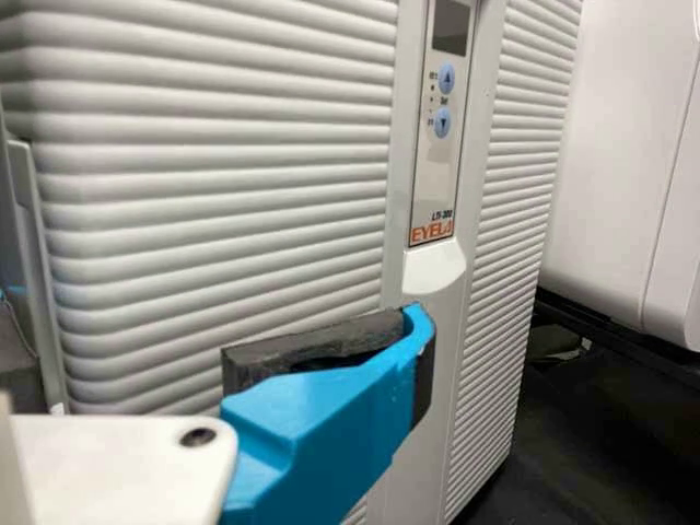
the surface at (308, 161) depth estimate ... 0.174 meters
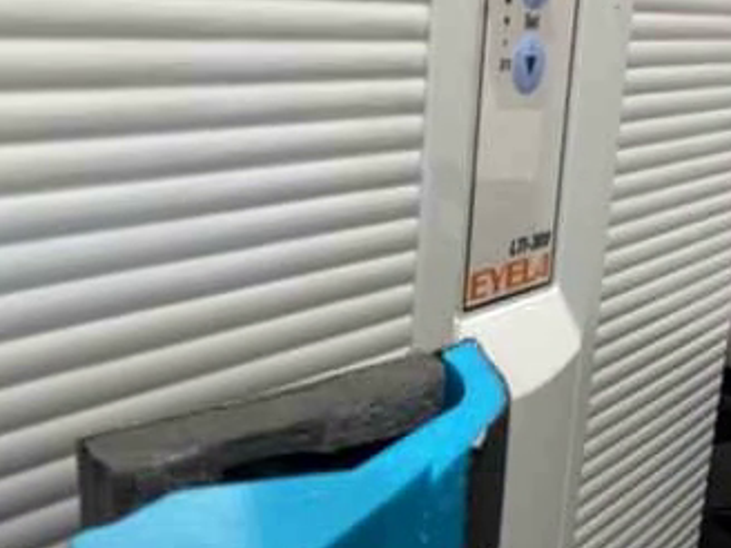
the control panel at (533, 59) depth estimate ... 0.234 meters
